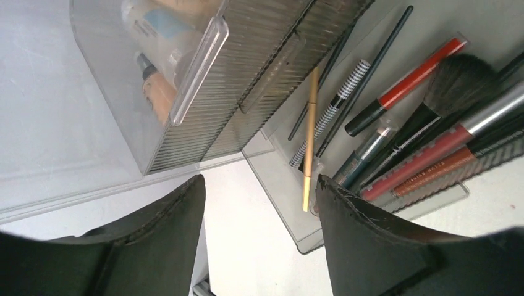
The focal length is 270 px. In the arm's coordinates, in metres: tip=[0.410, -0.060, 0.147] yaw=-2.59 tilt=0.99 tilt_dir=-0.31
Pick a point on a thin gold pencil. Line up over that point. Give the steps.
Thin gold pencil: pixel (311, 136)
Spot straight below the gripper: (356, 150)
Error right in the picture ≈ -0.048 m
Error up in the picture ≈ 0.007 m
Picture right, in the arm's axes = (cos(yaw), sin(yaw)) = (cos(-2.59), sin(-2.59)) = (-0.852, -0.524)
Picture up, in the arm's axes = (-sin(yaw), cos(yaw)) = (0.524, -0.852)
Move = error right × picture right + error up × picture up = -0.048 × (-0.852, -0.524) + 0.007 × (0.524, -0.852) = (0.045, 0.019) m
New position = tip + move = (0.410, -0.060) + (0.045, 0.019) = (0.455, -0.041) m
Distance to move = √(0.045² + 0.019²) = 0.049 m
Lined up before moving (within 0.02 m)? 0.049 ≥ 0.02, so no
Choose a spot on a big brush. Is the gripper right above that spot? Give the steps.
Big brush: pixel (460, 83)
Spot straight below the gripper: (356, 150)
Error right in the picture ≈ 0.069 m
Error up in the picture ≈ 0.055 m
Picture right, in the arm's axes = (cos(yaw), sin(yaw)) = (cos(-2.59), sin(-2.59)) = (-0.852, -0.524)
Picture up, in the arm's axes = (-sin(yaw), cos(yaw)) = (0.524, -0.852)
Move = error right × picture right + error up × picture up = 0.069 × (-0.852, -0.524) + 0.055 × (0.524, -0.852) = (-0.030, -0.083) m
New position = tip + move = (0.410, -0.060) + (-0.030, -0.083) = (0.380, -0.143) m
Distance to move = √((-0.030)² + (-0.083)²) = 0.088 m
Lined up (within 0.02 m)? 0.088 ≥ 0.02, so no
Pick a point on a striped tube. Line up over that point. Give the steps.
Striped tube: pixel (337, 105)
Spot straight below the gripper: (356, 150)
Error right in the picture ≈ -0.024 m
Error up in the picture ≈ 0.039 m
Picture right, in the arm's axes = (cos(yaw), sin(yaw)) = (cos(-2.59), sin(-2.59)) = (-0.852, -0.524)
Picture up, in the arm's axes = (-sin(yaw), cos(yaw)) = (0.524, -0.852)
Move = error right × picture right + error up × picture up = -0.024 × (-0.852, -0.524) + 0.039 × (0.524, -0.852) = (0.041, -0.021) m
New position = tip + move = (0.410, -0.060) + (0.041, -0.021) = (0.451, -0.081) m
Distance to move = √(0.041² + (-0.021)²) = 0.046 m
Lined up before moving (within 0.02 m)? 0.046 ≥ 0.02, so no
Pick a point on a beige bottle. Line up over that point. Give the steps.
Beige bottle: pixel (154, 89)
Spot straight below the gripper: (356, 150)
Error right in the picture ≈ -0.103 m
Error up in the picture ≈ 0.053 m
Picture right, in the arm's axes = (cos(yaw), sin(yaw)) = (cos(-2.59), sin(-2.59)) = (-0.852, -0.524)
Picture up, in the arm's axes = (-sin(yaw), cos(yaw)) = (0.524, -0.852)
Move = error right × picture right + error up × picture up = -0.103 × (-0.852, -0.524) + 0.053 × (0.524, -0.852) = (0.116, 0.009) m
New position = tip + move = (0.410, -0.060) + (0.116, 0.009) = (0.526, -0.051) m
Distance to move = √(0.116² + 0.009²) = 0.116 m
Lined up before moving (within 0.02 m)? 0.116 ≥ 0.02, so no
